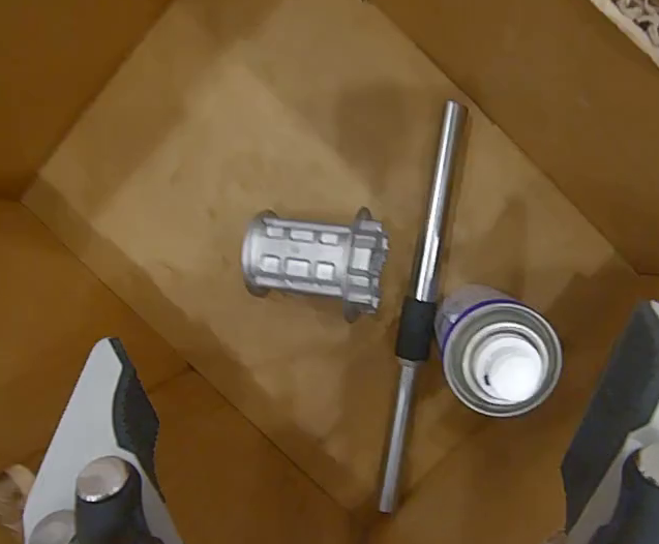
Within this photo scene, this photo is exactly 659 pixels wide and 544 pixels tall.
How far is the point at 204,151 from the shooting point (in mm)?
290

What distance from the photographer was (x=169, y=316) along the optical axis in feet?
0.98

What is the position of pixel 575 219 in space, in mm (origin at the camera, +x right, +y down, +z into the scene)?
(134, -26, 258)

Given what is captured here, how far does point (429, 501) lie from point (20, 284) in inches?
9.07

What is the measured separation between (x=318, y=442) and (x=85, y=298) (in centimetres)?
15.0

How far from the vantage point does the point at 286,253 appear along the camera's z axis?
0.25 metres

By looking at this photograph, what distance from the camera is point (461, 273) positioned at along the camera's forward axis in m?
0.27

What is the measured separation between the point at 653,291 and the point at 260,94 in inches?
9.09

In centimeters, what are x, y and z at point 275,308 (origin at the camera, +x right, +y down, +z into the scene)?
(-3.1, 2.4, 29.0)

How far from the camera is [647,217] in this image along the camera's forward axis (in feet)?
0.63

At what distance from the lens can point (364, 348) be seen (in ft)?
0.93

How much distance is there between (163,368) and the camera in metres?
0.28

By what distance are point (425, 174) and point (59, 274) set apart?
0.668 feet

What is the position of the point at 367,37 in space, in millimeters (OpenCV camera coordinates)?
(20, -125, 270)

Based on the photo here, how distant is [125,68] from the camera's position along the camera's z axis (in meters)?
0.29

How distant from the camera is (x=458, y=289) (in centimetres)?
26.7

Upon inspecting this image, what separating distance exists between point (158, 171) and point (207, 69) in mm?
63

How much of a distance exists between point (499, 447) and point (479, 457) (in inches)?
0.53
